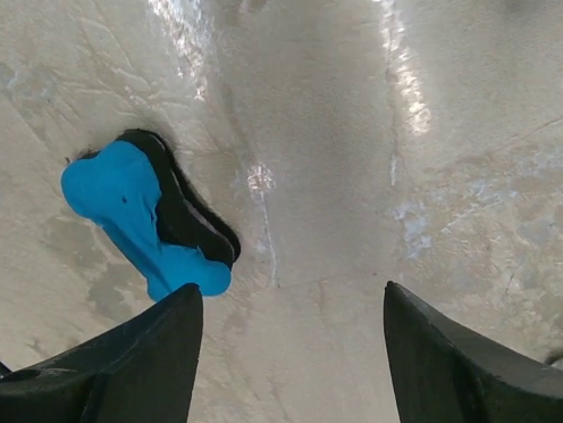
distance from camera to point (333, 408)? Round it.

about 25 centimeters

Calculate the distance from point (126, 13) to point (341, 133). Round it.

about 8 centimeters

How far off is point (450, 76) from whoever took this picture? Round it.

about 16 centimeters

Let me know the depth of point (397, 106). Round it.

about 17 centimeters

